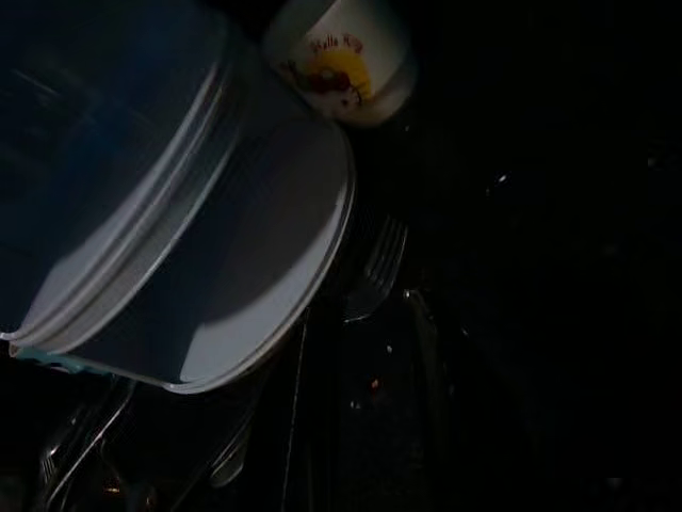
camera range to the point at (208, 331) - 292 millimeters
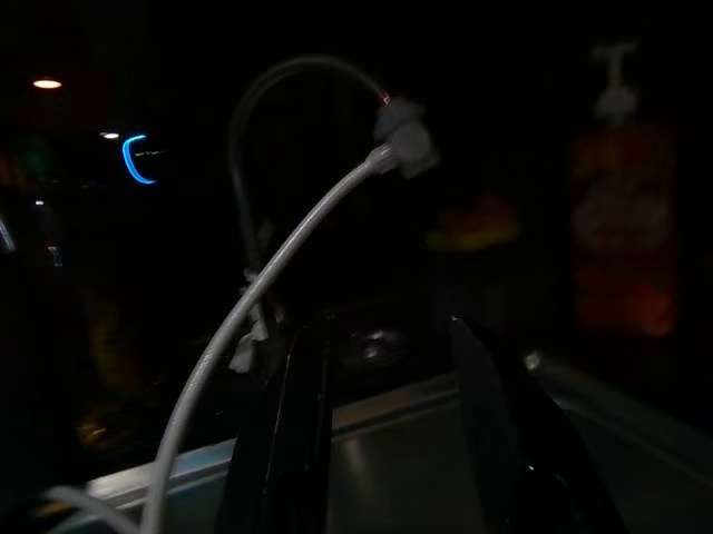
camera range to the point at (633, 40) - 439 millimeters
